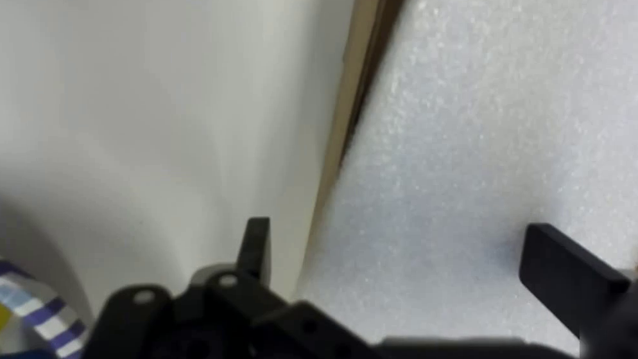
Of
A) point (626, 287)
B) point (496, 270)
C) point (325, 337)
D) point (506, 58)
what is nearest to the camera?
point (325, 337)

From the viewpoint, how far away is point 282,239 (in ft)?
0.658

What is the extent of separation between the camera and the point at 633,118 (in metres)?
0.155

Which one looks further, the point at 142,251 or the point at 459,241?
the point at 142,251

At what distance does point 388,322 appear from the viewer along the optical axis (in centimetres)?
17.1

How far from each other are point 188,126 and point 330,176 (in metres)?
0.059

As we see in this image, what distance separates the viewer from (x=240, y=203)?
0.634 feet

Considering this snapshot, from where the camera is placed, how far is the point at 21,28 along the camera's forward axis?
0.163 m

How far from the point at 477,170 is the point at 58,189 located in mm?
155

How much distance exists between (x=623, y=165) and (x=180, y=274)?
6.75 inches

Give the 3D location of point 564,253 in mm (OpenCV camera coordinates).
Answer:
(71, 21, 138)

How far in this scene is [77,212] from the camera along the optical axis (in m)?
0.185

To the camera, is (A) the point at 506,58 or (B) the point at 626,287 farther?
(A) the point at 506,58

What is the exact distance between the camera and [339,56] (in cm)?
18.1

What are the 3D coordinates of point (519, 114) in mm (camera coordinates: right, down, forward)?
(63, -20, 149)

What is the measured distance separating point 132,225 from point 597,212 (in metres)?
0.174

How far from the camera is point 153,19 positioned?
16.8cm

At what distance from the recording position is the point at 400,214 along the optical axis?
0.157 meters

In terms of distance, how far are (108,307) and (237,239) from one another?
96mm

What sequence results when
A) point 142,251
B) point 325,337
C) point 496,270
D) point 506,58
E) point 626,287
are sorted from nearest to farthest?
point 325,337 < point 626,287 < point 506,58 < point 496,270 < point 142,251

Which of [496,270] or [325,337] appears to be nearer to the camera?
[325,337]

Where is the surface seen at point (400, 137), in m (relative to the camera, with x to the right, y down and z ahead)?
(0.025, -0.013, 0.149)

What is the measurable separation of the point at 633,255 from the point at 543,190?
4.8cm
